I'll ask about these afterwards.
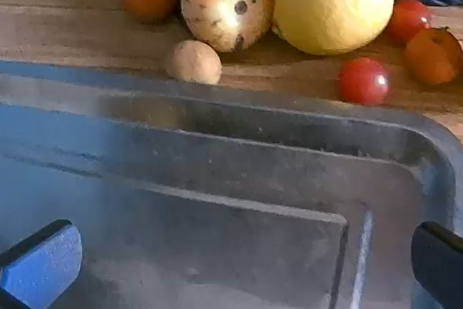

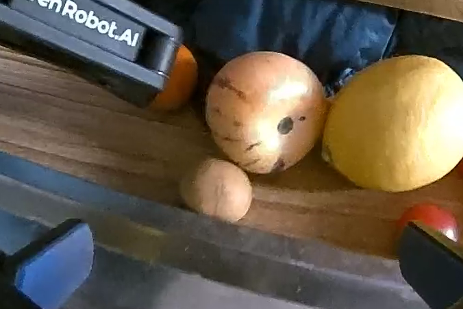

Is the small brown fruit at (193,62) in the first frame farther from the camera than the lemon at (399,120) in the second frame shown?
yep

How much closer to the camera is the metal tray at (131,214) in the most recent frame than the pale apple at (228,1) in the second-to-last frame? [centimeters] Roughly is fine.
6 centimeters

